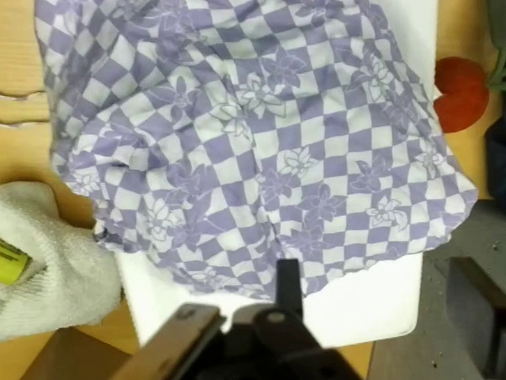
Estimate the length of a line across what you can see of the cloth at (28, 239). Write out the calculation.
True size ≈ 15.7 cm
Edge pixels: (18, 182), (45, 331)
Size in pixels = √((45 − 18)² + (331 − 182)²) = 151 px
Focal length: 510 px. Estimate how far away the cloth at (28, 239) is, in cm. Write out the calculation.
Depth = focal length × true size / size in pixels = 510 × 15.7 / 151 = 53.0 cm
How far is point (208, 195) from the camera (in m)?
0.30
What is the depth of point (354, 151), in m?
0.32
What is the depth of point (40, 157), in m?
0.53
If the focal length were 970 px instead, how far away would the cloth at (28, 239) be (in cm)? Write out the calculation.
Depth = focal length × true size / size in pixels = 970 × 15.7 / 151 = 100.9 cm
